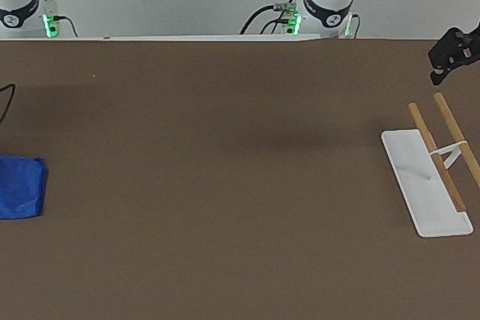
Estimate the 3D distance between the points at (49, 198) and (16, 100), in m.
0.27
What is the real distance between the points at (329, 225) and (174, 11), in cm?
124.5
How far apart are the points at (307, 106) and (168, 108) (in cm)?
31.4
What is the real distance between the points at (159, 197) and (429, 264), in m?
0.51
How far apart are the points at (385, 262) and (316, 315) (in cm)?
17.1
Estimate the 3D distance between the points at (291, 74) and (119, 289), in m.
0.64
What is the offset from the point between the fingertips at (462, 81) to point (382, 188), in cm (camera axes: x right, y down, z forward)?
-2.6, 18.8, 23.4
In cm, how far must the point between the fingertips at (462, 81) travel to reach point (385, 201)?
30.6
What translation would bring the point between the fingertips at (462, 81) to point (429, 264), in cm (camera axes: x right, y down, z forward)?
2.4, 31.7, 14.7
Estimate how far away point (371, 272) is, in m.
0.91
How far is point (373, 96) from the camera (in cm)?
114.6
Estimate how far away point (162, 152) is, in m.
1.05
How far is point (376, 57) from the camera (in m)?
1.22
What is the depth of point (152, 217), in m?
0.96
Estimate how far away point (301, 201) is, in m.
0.99
